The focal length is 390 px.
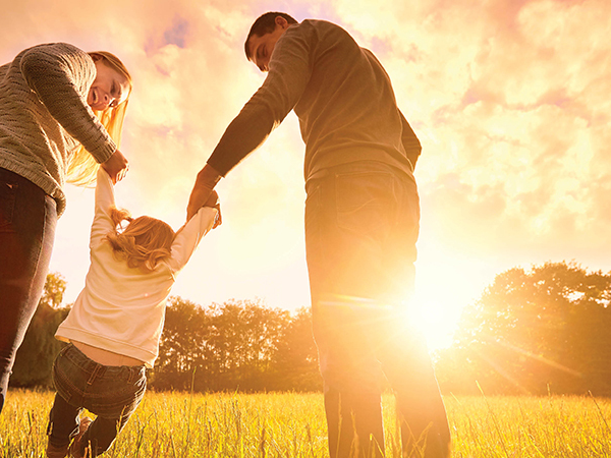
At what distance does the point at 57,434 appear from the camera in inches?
77.7

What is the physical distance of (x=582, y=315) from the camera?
85.0ft

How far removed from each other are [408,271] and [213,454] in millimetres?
1393

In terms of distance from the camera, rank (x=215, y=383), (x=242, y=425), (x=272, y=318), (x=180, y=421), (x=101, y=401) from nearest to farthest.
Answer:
(x=101, y=401), (x=242, y=425), (x=180, y=421), (x=215, y=383), (x=272, y=318)

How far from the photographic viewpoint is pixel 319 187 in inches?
70.9

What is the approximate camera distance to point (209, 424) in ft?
7.42

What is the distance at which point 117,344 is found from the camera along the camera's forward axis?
1896mm

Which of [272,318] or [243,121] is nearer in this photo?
[243,121]

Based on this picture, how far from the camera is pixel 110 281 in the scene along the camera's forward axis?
6.78 ft

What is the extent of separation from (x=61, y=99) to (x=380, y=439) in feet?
6.10

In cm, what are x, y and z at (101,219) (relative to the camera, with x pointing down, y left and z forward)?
(-6, 123, 219)

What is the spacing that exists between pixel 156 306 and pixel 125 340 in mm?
278

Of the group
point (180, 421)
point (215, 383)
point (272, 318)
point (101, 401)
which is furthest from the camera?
point (272, 318)

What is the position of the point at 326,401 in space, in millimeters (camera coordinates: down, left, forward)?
(653, -68, 1513)

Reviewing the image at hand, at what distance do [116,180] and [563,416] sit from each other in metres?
5.81

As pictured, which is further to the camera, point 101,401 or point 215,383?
point 215,383

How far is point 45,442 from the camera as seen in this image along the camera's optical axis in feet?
8.07

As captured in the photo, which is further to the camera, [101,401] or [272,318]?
[272,318]

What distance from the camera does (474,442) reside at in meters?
3.78

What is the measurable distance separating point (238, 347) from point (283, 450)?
24.3 m

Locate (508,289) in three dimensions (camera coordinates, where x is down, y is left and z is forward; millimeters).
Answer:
(4193, -13716, 29845)

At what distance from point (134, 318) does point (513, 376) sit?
88.5 feet

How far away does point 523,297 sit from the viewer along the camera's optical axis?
28864mm
